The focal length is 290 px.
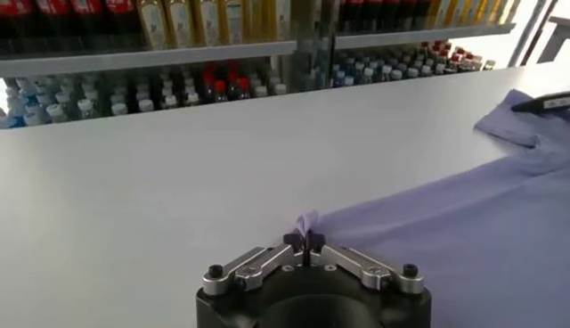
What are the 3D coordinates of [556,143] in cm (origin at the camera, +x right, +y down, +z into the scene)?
(33.2, -3.0, 35.7)

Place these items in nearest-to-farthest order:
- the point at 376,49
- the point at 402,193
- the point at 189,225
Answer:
the point at 189,225 → the point at 402,193 → the point at 376,49

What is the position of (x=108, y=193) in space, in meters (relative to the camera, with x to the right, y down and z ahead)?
(-0.160, 0.023, 0.264)

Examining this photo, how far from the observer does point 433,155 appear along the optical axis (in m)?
0.332

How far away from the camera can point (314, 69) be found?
892mm

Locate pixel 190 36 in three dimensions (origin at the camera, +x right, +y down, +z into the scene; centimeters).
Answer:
(-26.4, -36.8, 81.3)

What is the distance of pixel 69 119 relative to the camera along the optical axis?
2.671 ft

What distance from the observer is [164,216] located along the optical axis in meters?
0.246

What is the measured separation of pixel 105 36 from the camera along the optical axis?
0.753m

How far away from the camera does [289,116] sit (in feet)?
1.269

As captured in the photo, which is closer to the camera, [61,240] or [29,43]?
[61,240]

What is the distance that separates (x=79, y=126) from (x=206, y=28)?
23.00 inches

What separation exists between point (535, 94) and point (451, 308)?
1.525ft

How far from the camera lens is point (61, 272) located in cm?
20.4

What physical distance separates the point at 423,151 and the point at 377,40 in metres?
0.819

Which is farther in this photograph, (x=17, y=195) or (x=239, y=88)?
(x=239, y=88)

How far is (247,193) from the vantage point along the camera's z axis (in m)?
0.271

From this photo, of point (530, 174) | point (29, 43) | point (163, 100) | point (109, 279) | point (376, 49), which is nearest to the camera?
point (109, 279)

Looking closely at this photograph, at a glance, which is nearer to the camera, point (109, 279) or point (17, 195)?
point (109, 279)

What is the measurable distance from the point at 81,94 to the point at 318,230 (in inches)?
37.35

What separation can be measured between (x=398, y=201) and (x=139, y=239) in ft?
0.736

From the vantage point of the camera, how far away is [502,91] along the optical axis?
19.02 inches

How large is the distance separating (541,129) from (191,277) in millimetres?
462
